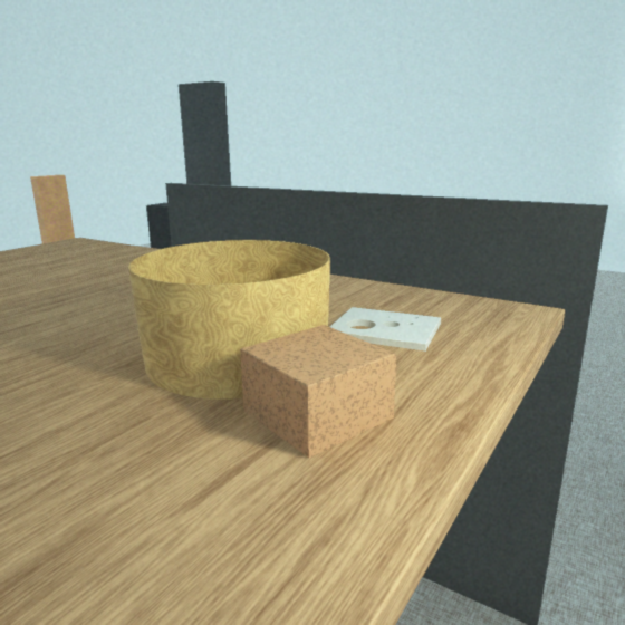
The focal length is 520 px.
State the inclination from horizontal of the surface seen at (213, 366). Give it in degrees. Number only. 87
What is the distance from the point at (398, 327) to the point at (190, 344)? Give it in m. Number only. 0.27
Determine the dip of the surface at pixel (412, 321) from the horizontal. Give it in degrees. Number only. 0
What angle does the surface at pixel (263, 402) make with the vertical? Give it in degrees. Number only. 0
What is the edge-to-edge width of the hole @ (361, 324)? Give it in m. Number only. 0.04
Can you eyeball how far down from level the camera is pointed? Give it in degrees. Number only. 19
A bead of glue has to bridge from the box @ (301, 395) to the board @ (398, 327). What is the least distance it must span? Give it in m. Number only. 0.12
